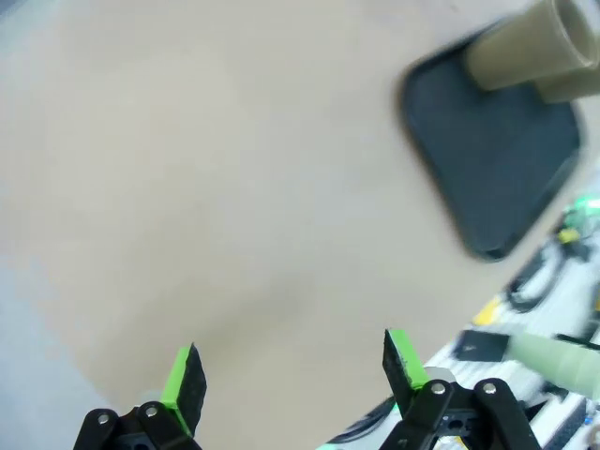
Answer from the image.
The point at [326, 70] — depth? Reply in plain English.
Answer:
The image puts the point at [326, 70] at a depth of 321 millimeters.
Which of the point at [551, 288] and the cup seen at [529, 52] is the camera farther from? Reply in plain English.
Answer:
In terms of distance to the camera, between the point at [551, 288] and the cup seen at [529, 52] the larger belongs to the point at [551, 288].
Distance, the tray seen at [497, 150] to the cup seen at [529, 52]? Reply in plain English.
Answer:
The vector from the tray seen at [497, 150] to the cup seen at [529, 52] has a length of 146 millimeters.
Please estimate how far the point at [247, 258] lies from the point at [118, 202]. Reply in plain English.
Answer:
In the real scene, the point at [247, 258] and the point at [118, 202] are separated by 133 millimeters, point to point.
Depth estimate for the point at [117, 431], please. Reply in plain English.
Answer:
The point at [117, 431] has a depth from the camera of 79 millimeters.
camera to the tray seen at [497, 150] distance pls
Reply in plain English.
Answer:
The range from the camera to the tray seen at [497, 150] is 374 millimeters.
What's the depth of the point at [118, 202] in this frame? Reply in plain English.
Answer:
The distance between the lens and the point at [118, 202] is 285 millimeters.
